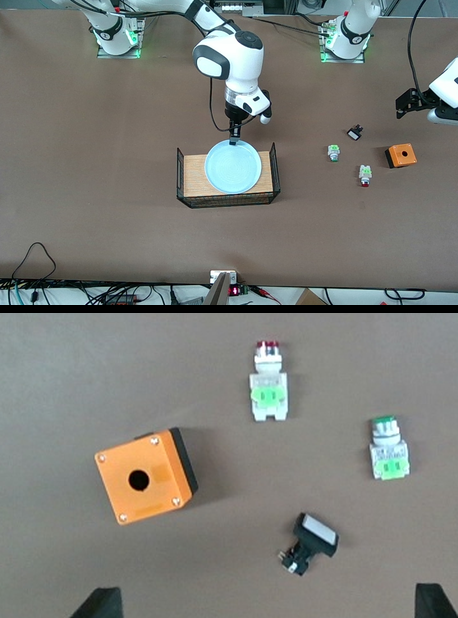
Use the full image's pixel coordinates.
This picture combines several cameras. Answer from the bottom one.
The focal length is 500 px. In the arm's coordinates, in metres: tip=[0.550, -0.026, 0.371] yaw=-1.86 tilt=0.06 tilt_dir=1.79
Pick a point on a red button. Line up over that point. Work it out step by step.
Red button: pixel (268, 385)
Going straight down, the gripper lands at: (311, 426)
Gap right in the image ≈ -0.044 m
Gap up in the image ≈ 0.047 m
Image right, in the arm's axes = (cos(yaw), sin(yaw)) = (cos(-1.86), sin(-1.86)) = (-0.285, -0.958)
Image up, in the arm's axes = (-sin(yaw), cos(yaw)) = (0.958, -0.285)
Move = gap right × image right + gap up × image up = -0.044 × (-0.285, -0.958) + 0.047 × (0.958, -0.285) = (0.058, 0.029) m
Target = tip + move = (0.550, -0.026) + (0.058, 0.029) = (0.608, 0.003) m
Length of the move = √(0.058² + 0.029²) = 0.065 m
Lined up to begin with (within 0.02 m)? 0.065 ≥ 0.02, so no
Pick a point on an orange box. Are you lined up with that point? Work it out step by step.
Orange box: pixel (146, 475)
Going straight down, the gripper lands at: (311, 426)
Gap right in the image ≈ -0.166 m
Gap up in the image ≈ -0.039 m
Image right, in the arm's axes = (cos(yaw), sin(yaw)) = (cos(-1.86), sin(-1.86)) = (-0.285, -0.958)
Image up, in the arm's axes = (-sin(yaw), cos(yaw)) = (0.958, -0.285)
Move = gap right × image right + gap up × image up = -0.166 × (-0.285, -0.958) + (-0.039) × (0.958, -0.285) = (0.010, 0.170) m
Target = tip + move = (0.550, -0.026) + (0.010, 0.170) = (0.560, 0.144) m
Length of the move = √(0.010² + 0.170²) = 0.170 m
Lined up (within 0.02 m)? 0.170 ≥ 0.02, so no
